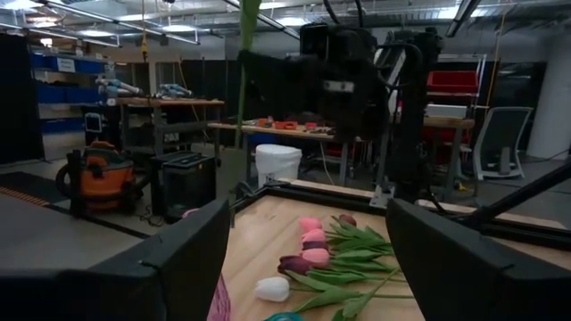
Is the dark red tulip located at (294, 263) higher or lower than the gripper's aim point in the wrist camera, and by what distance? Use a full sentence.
In the end effector frame, the vertical misalignment between the approach axis and the dark red tulip located at (294, 263) is 249 mm down.
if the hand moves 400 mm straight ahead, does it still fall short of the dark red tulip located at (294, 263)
No
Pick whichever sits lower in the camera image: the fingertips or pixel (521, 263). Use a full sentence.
In the camera image, pixel (521, 263) appears lower than the fingertips.
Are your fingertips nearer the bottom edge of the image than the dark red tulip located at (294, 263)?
No.
